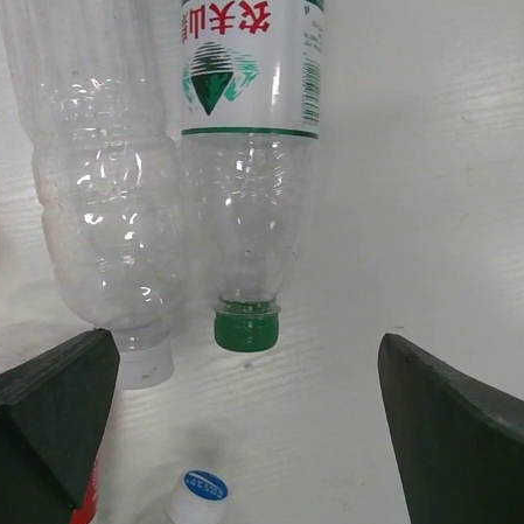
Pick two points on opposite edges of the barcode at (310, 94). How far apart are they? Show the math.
True span ≈ 2.6 cm
Edges: (310, 124), (312, 60)
Span in pixels = √((312 - 310)² + (124 - 60)²) = 64 px
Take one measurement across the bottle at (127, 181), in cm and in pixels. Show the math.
True span ≈ 6.0 cm
Edges: (40, 200), (180, 171)
Span in pixels = √((180 - 40)² + (200 - 171)²) = 143 px
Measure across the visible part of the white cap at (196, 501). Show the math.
True span ≈ 2.9 cm
Edges: (174, 490), (224, 515)
Span in pixels = √((224 - 174)² + (515 - 490)²) = 56 px
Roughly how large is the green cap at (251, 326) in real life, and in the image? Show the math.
True span ≈ 3.1 cm
Edges: (214, 326), (278, 326)
Span in pixels = 278 - 214 = 64 px
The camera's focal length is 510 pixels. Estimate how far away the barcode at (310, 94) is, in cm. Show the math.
Distance = focal length · true span / span in pixels = 510 · 2.6 / 64 = 20.7 cm
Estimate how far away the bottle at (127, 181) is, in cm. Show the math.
Distance = focal length · true span / span in pixels = 510 · 6.0 / 143 = 21.4 cm
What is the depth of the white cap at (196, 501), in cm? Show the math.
Distance = focal length · true span / span in pixels = 510 · 2.9 / 56 = 26.4 cm
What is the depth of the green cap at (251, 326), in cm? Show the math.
Distance = focal length · true span / span in pixels = 510 · 3.1 / 64 = 24.7 cm
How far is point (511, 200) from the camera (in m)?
0.289
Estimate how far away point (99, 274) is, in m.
0.222
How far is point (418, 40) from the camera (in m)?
0.265
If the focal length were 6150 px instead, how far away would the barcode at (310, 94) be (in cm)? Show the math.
Distance = focal length · true span / span in pixels = 6150 · 2.6 / 64 = 249.8 cm
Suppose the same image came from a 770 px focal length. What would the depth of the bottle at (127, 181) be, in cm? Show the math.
Distance = focal length · true span / span in pixels = 770 · 6.0 / 143 = 32.3 cm
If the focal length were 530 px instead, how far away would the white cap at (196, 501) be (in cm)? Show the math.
Distance = focal length · true span / span in pixels = 530 · 2.9 / 56 = 27.4 cm
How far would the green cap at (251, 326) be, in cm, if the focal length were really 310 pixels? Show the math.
Distance = focal length · true span / span in pixels = 310 · 3.1 / 64 = 15.0 cm
